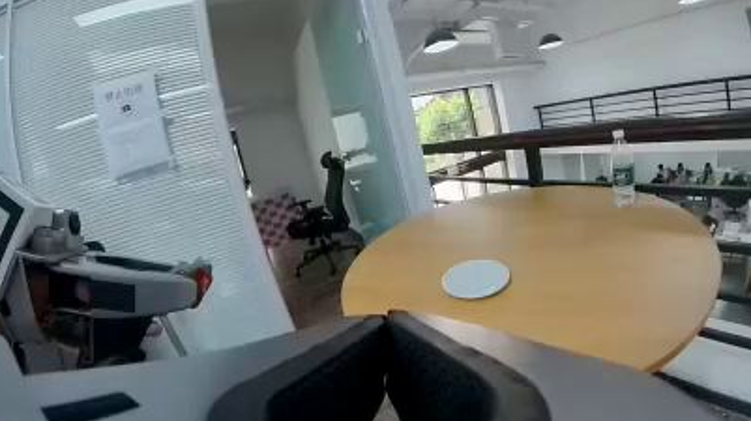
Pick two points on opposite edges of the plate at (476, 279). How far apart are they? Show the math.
Physical size ≈ 15.4 cm
Edges: (442, 280), (510, 280)
Size in the image = 510 − 442 = 68 px
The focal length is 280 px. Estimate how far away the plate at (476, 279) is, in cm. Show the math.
Depth = focal length × physical size / size in the image = 280 × 15.4 / 68 = 63.4 cm
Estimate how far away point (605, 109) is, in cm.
522.3
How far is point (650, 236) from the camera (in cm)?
53.6
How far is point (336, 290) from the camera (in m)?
2.212
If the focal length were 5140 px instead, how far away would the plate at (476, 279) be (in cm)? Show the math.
Depth = focal length × physical size / size in the image = 5140 × 15.4 / 68 = 1164.1 cm
